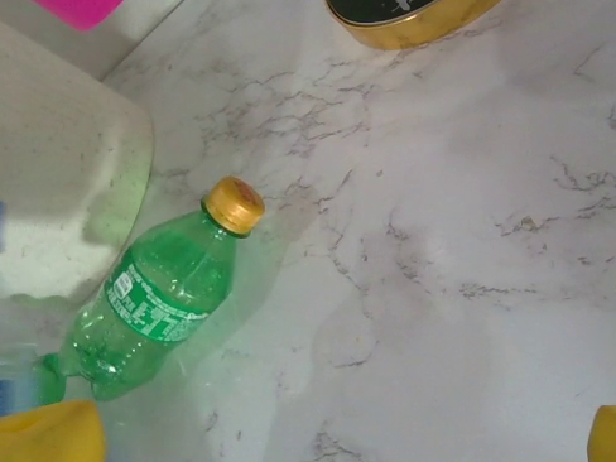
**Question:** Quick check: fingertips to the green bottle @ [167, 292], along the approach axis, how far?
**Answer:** Approx. 152 mm

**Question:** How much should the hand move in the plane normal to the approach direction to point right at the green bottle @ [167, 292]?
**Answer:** Left: 93 mm, down: 61 mm

